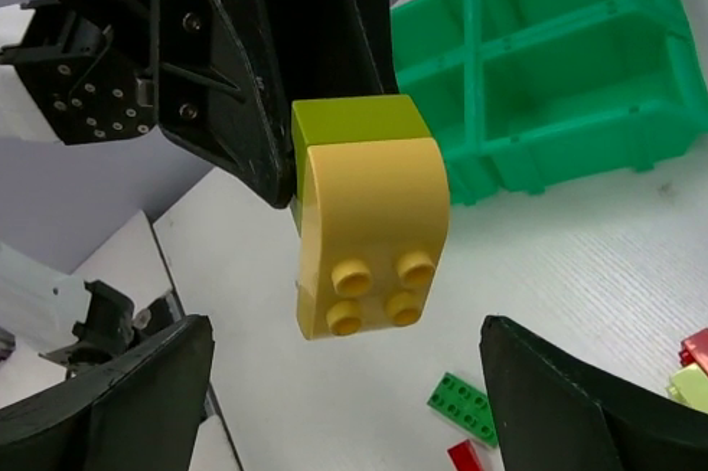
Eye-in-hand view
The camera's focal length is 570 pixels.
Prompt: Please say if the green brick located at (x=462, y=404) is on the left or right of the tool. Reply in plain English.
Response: To center on the green brick located at (x=462, y=404), the arm must translate right.

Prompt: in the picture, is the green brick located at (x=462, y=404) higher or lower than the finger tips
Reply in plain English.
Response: The green brick located at (x=462, y=404) is lower in the picture.

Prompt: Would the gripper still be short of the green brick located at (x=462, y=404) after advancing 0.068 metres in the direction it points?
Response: Yes.

